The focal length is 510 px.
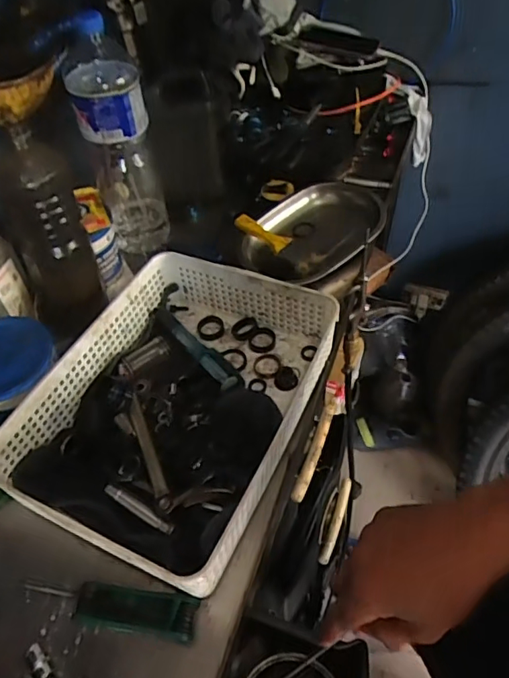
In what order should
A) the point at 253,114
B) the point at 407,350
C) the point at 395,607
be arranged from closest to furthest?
the point at 395,607 → the point at 253,114 → the point at 407,350

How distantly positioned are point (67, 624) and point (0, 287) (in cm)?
35.6

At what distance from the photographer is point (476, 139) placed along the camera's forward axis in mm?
1003

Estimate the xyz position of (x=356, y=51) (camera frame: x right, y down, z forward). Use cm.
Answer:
(18.7, -53.0, 94.8)

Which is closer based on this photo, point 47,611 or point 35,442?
point 47,611

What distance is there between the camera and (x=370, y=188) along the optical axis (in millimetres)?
828

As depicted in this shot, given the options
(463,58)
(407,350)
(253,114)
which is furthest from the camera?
(407,350)

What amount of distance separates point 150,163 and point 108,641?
60.0 cm

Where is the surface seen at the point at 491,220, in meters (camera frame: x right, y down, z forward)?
(0.541, -0.271, 1.177)

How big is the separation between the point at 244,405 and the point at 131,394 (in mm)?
124

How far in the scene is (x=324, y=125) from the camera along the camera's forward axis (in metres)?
0.850

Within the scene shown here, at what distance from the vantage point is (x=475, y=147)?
1019 mm

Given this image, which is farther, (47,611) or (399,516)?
(47,611)

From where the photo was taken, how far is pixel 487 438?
1.085 m

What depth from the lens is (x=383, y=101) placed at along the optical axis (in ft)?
3.001

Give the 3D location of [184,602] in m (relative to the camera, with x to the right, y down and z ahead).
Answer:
(-0.059, 0.224, 0.437)

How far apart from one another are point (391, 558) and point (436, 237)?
1045mm

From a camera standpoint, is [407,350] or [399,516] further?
[407,350]

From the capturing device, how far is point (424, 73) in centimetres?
101.1

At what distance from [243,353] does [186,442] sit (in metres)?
0.136

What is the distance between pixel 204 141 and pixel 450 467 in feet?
3.436

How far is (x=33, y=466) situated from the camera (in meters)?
0.515

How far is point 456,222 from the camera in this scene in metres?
1.214
